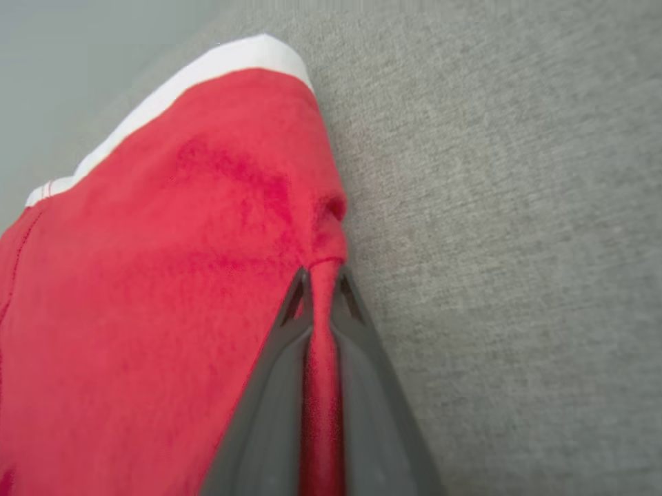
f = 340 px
Prompt: Would you say pixel <338, 319> sits under 0.1 metres away from the camera? True or false?
Response: True.

Prompt: How far from pixel <338, 319> is pixel <645, 247>?
Response: 0.081 metres.

Prompt: From where the camera sits, does pixel <420, 67> lie nearer than pixel <645, 247>? True or false?
Response: False.

Prompt: How far back from the lens is pixel <397, 106>?
Response: 0.131 metres.

Prompt: Depth reading at pixel <493, 429>?
Response: 0.094 metres.

